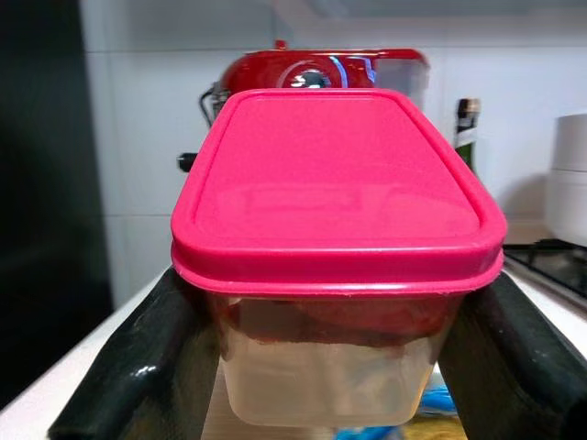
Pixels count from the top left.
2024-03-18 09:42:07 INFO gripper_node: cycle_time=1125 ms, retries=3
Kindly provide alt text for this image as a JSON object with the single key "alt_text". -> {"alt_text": "A translucent plastic container with a bright pink lid between two black gripper fingers, in front of a red appliance in a kitchen."}
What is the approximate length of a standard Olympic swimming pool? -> A standard Olympic swimming pool is 50 metres long.
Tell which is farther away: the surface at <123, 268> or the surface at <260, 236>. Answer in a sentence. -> I think the surface at <123, 268>.
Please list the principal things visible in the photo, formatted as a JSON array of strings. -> ["translucent container with a pink lid", "black gripper fingers", "red kitchen appliance", "green bottle", "white object at the right edge", "part of a stovetop", "white tiled wall", "light countertop"]
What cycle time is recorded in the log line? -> 1125 ms
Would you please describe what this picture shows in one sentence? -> The picture shows a translucent container with a bright pink lid positioned between two dark gripper fingers above a kitchen counter, with a red appliance and a white tiled wall behind it.
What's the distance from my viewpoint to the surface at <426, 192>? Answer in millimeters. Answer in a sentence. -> Its depth is about 77 mm.
